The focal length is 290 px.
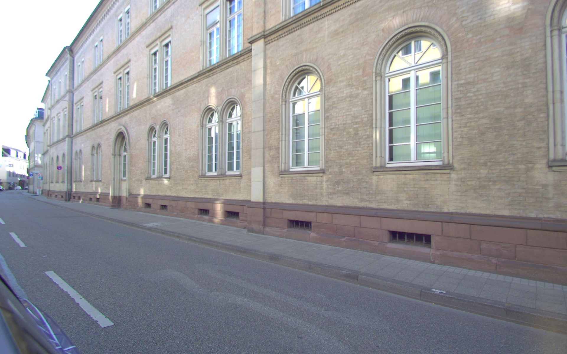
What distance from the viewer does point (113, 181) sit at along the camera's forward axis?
762 inches

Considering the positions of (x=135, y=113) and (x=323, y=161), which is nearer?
(x=323, y=161)

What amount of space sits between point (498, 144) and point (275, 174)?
528 centimetres

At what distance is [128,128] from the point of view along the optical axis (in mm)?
17664

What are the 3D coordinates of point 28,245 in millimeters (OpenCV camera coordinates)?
(-6091, 1657, 7166)

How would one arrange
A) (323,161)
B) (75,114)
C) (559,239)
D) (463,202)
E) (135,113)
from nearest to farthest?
(559,239) → (463,202) → (323,161) → (135,113) → (75,114)

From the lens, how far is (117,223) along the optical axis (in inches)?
491

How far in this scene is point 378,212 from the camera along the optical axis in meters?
6.30

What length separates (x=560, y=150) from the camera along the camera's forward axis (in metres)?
4.42

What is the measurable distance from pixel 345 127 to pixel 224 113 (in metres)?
5.64

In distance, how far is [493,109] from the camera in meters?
5.02

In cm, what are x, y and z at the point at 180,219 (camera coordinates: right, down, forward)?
(-419, 180, 1255)

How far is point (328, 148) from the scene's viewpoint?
733 cm

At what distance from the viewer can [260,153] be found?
29.2 ft

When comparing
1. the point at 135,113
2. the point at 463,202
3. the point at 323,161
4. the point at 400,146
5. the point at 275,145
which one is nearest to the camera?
the point at 463,202

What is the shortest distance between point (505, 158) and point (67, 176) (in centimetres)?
3243

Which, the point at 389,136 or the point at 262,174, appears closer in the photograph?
the point at 389,136

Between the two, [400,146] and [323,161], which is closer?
[400,146]

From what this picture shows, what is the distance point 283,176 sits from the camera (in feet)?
27.2

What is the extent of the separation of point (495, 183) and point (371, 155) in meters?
2.31

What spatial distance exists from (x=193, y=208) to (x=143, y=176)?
18.0 ft

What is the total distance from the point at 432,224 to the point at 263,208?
4.56m

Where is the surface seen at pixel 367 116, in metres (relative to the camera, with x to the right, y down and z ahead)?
(1.98, -1.29, 6.60)
